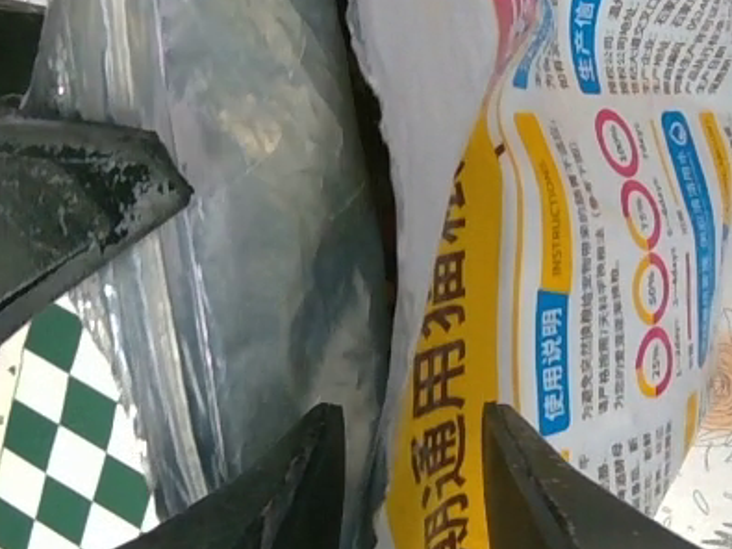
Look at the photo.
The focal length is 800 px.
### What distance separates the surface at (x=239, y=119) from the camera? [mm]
Roughly 133 millimeters.

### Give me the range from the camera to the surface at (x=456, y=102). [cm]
Looks like 14.7 centimeters.

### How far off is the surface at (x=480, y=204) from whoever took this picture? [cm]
About 16.0 centimeters.

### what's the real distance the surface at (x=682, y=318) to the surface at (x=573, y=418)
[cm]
I'd say 5.7 centimeters.

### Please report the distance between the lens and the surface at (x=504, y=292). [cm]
It's 16.3 centimeters away.

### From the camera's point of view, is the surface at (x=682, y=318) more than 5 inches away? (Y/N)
Y

